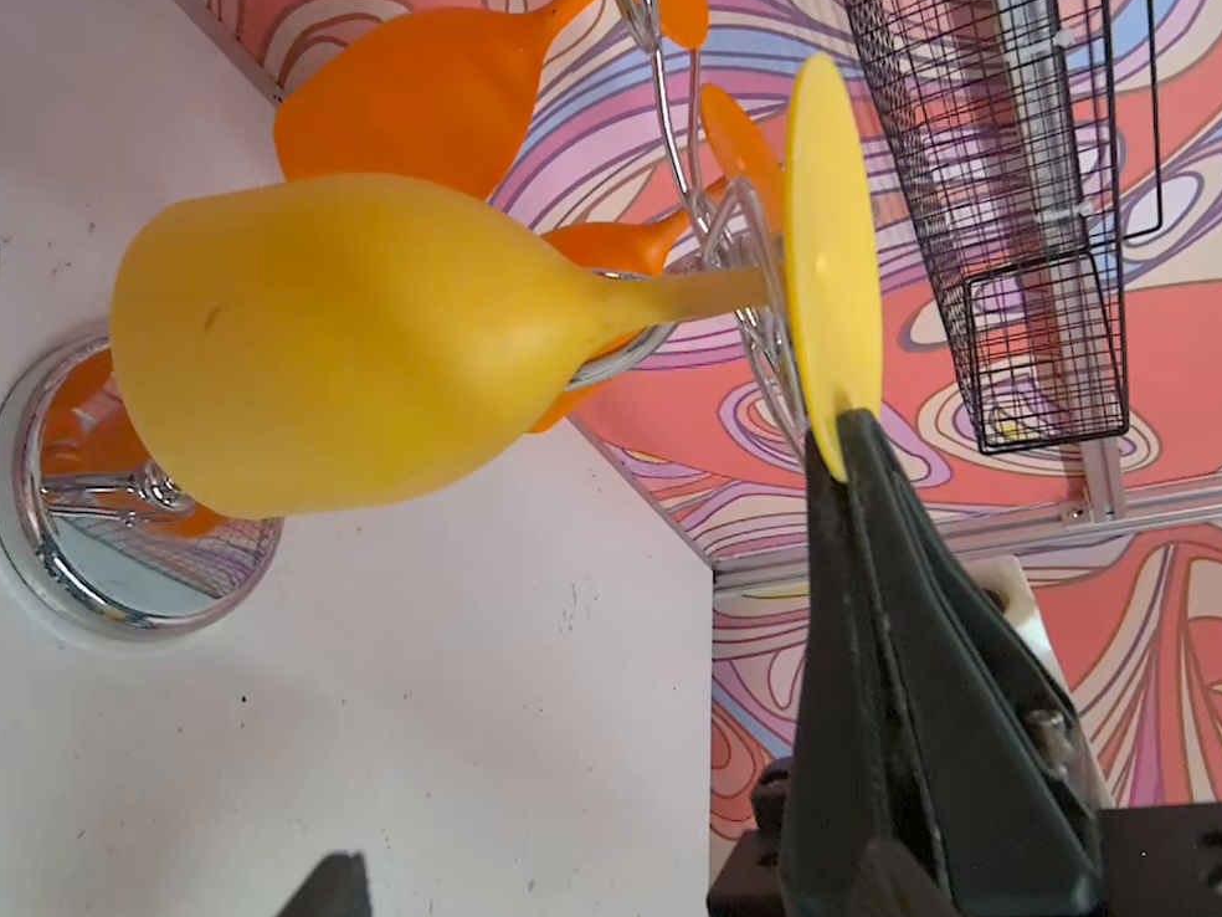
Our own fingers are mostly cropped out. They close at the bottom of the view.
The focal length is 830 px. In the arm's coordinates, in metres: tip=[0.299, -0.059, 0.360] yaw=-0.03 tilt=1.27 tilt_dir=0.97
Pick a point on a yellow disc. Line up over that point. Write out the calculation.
Yellow disc: at (828, 251)
Where the gripper would land: (593, 910)
Error right in the picture ≈ 0.035 m
Error up in the picture ≈ 0.098 m
Picture right, in the arm's axes = (cos(yaw), sin(yaw)) = (cos(-0.03), sin(-0.03)) = (1.000, -0.030)
Picture up, in the arm's axes = (-sin(yaw), cos(yaw)) = (0.030, 1.000)
Move = error right × picture right + error up × picture up = 0.035 × (1.000, -0.030) + 0.098 × (0.030, 1.000) = (0.038, 0.097) m
Goal = tip + move = (0.299, -0.059) + (0.038, 0.097) = (0.337, 0.038) m
Distance to move = √(0.038² + 0.097²) = 0.104 m
Lined up already (within 0.02 m)? 0.104 ≥ 0.02, so no
